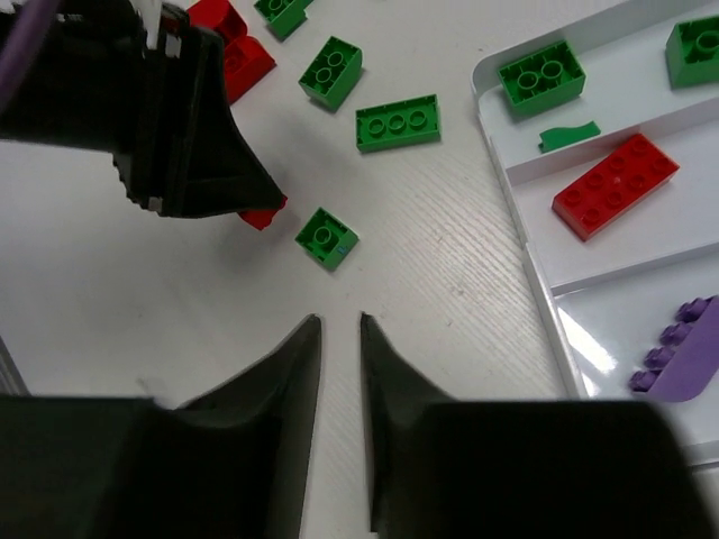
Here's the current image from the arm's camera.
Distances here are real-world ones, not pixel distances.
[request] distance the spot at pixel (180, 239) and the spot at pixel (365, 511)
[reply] approx 10.5 inches
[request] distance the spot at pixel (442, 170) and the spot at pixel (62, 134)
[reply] approx 9.2 inches
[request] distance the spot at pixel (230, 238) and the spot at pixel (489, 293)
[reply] approx 8.4 inches
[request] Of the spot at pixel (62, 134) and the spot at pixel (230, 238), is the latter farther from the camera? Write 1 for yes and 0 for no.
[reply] 1
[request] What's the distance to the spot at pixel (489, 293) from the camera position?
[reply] About 11.7 inches from the camera.
